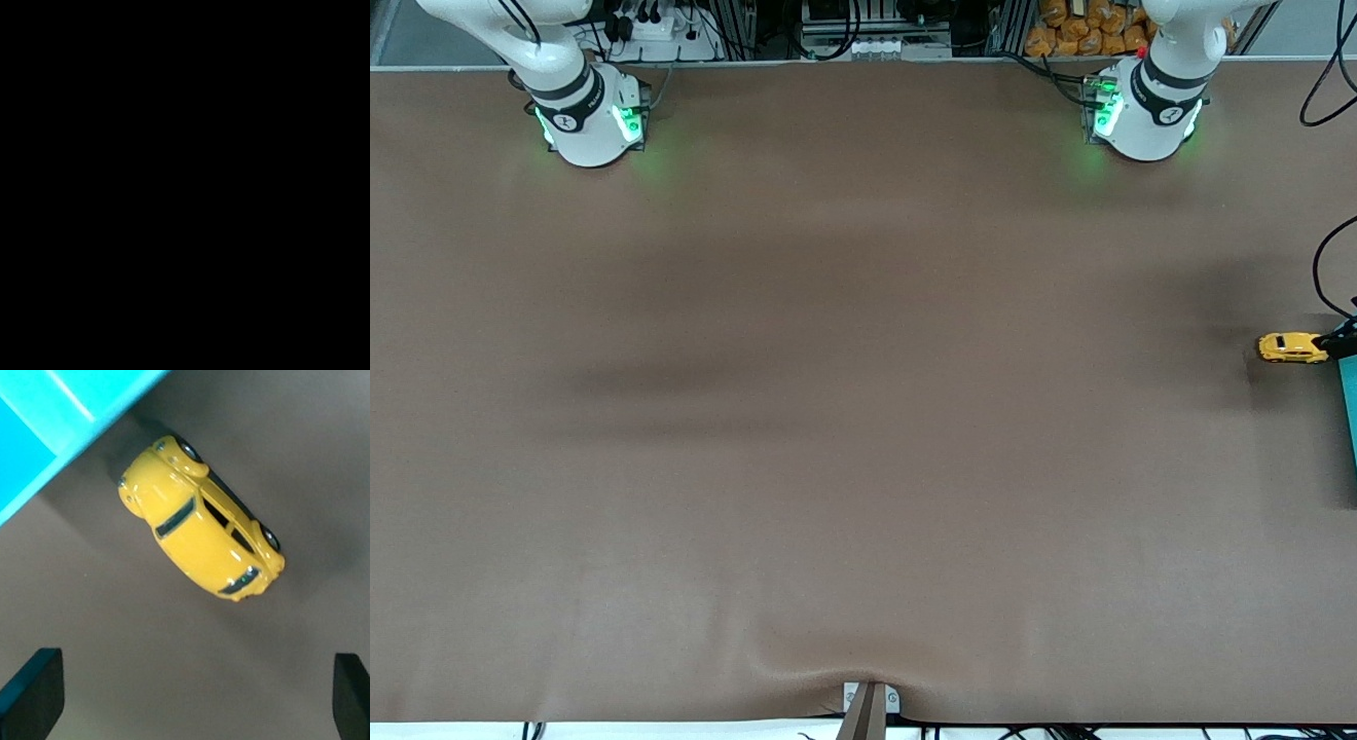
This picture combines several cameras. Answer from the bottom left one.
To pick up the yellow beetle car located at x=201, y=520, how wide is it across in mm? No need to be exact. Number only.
49
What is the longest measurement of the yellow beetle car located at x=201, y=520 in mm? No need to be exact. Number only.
104
